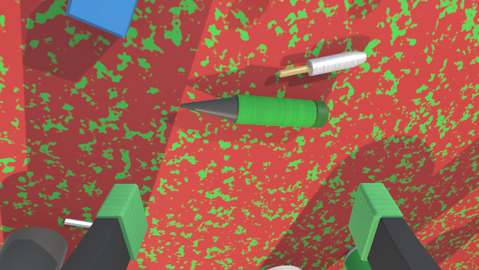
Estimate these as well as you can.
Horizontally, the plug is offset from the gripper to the right.
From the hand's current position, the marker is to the right.
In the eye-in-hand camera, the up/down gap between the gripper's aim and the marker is 0.016 m up.
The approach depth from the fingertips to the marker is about 0.056 m.
